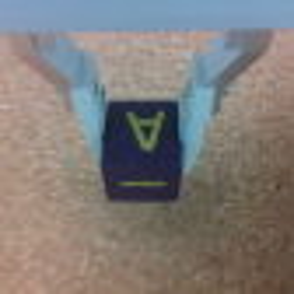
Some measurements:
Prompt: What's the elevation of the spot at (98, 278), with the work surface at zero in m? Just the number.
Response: 0.000

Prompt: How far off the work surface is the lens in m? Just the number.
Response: 0.207

